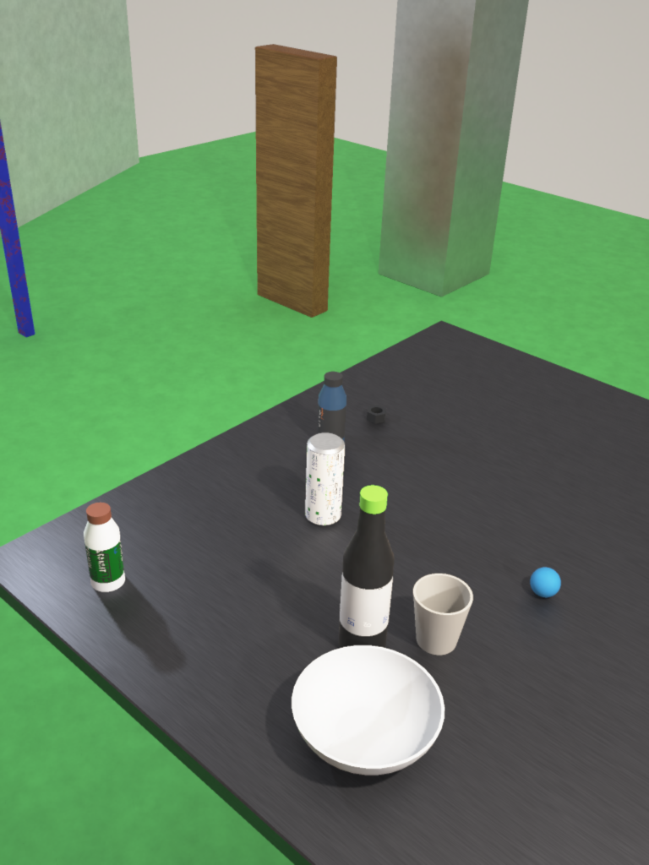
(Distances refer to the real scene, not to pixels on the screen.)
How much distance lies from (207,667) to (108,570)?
194 millimetres

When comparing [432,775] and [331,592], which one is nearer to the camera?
[432,775]

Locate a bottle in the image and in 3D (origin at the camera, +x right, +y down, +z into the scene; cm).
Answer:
(367, 575), at (4.9, 16.3, 98.9)

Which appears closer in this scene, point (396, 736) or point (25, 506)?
point (396, 736)

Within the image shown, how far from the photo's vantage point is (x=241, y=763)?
36.72 inches

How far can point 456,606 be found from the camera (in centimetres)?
108.4

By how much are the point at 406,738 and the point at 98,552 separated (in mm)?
449

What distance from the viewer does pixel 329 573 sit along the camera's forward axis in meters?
1.190

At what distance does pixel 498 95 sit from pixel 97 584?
3.446 m

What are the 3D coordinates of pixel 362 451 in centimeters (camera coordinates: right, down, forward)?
(6.4, 3.2, 144.7)

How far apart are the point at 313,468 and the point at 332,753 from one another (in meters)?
0.414

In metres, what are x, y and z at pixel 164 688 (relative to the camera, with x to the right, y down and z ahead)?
(-0.187, 0.299, 1.015)

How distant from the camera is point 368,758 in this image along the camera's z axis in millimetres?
938

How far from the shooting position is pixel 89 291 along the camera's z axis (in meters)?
4.164

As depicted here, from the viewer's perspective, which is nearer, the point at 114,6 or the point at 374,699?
the point at 374,699

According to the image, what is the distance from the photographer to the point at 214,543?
123.6cm

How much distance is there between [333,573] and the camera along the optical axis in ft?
3.906

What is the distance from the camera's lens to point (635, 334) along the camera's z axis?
3962 millimetres
